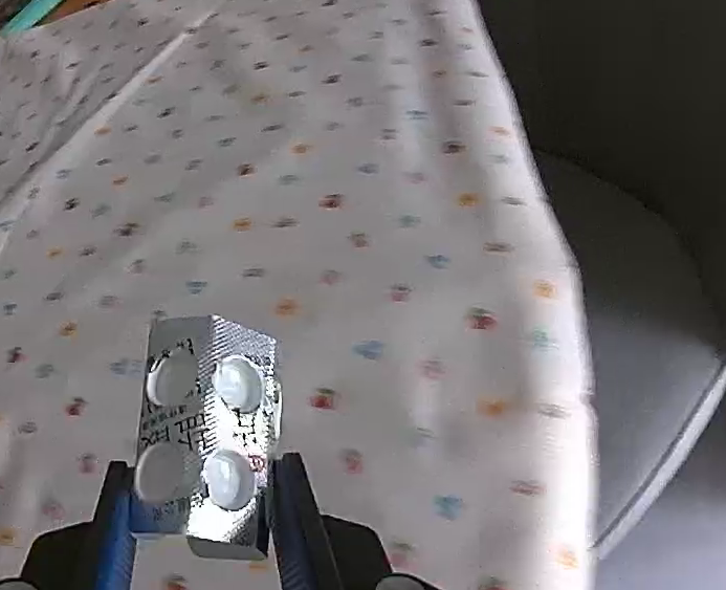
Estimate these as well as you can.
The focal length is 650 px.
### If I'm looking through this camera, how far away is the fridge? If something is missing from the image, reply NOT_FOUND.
NOT_FOUND

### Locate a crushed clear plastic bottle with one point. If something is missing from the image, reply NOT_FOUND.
NOT_FOUND

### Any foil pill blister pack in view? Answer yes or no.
Yes.

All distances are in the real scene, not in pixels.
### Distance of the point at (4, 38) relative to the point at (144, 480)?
Roughly 466 mm in a straight line.

